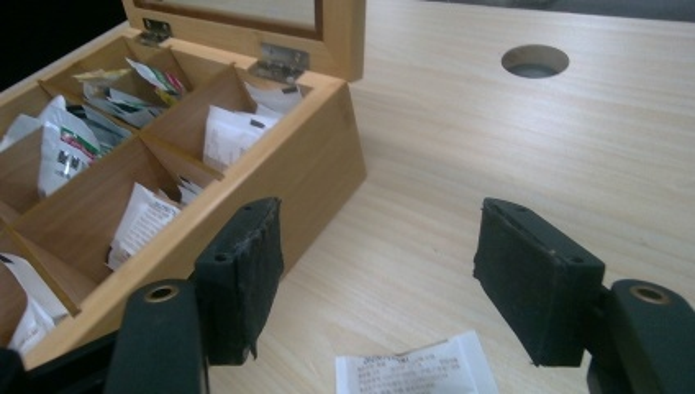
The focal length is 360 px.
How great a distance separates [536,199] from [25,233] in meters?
0.260

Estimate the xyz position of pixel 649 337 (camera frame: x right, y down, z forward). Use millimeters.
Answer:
(45, 21, 53)

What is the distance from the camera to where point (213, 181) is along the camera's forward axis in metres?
0.152

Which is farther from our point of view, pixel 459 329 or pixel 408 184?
pixel 408 184

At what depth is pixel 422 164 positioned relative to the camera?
237 mm

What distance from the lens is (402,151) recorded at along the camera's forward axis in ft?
0.815

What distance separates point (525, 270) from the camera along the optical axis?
7.7cm

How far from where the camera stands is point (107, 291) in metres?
0.126

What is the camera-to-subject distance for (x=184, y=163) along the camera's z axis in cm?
16.9

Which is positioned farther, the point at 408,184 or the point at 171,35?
the point at 171,35

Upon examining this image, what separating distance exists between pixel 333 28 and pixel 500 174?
5.17 inches

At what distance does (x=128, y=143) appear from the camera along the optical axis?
0.182 metres

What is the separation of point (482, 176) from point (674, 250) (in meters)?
0.098

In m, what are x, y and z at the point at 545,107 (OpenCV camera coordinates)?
(0.140, -0.063, 0.251)

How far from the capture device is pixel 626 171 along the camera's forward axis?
0.677 ft

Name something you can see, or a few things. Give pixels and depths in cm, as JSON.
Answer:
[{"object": "packet", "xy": [418, 373], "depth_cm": 15.5}]

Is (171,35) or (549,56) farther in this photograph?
(549,56)
